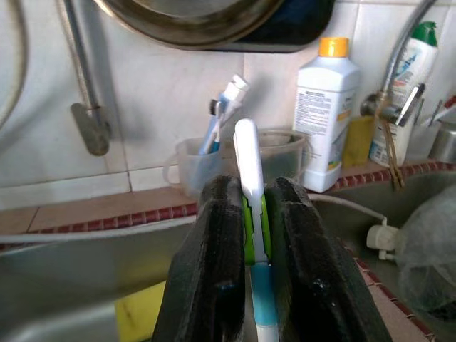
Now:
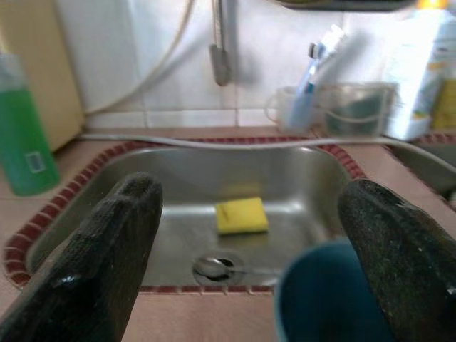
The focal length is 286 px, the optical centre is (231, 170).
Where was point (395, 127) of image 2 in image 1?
[313, 179]
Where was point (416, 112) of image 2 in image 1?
[331, 163]
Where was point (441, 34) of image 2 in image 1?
[346, 84]
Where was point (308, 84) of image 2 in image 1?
[213, 143]
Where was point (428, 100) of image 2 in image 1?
[339, 148]
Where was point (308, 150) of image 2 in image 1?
hidden
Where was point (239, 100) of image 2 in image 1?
[128, 160]
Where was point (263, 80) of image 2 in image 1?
[157, 135]
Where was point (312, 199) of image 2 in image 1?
hidden
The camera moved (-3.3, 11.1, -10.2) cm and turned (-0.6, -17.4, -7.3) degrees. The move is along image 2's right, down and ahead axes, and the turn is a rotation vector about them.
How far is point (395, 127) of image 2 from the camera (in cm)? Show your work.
In image 1: (313, 179)
Lens distortion: small
Without the rotation = (313, 179) rotated by (0.6, 17.4, 7.3) degrees = (417, 195)
Parallax in y = 195 - 127 = 68 px
Pixels from centre = 195 - 170 = 25 px
Depth = (focal length * move down - pixels from centre * move ahead) / parallax = (286 * 11.1 - 25 * (-10.2)) / 68 = (3174.6 - (-255)) / 68 = 3429.6 / 68 = 50.4 cm
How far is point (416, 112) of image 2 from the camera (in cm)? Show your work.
In image 1: (331, 163)
Lens distortion: small
Without the rotation = (331, 163) rotated by (0.6, 17.4, 7.3) degrees = (444, 180)
Parallax in y = 180 - 112 = 68 px
Pixels from centre = 180 - 170 = 10 px
Depth = (focal length * move down - pixels from centre * move ahead) / parallax = (286 * 11.1 - 10 * (-10.2)) / 68 = (3174.6 - (-102)) / 68 = 3276.6 / 68 = 48.2 cm
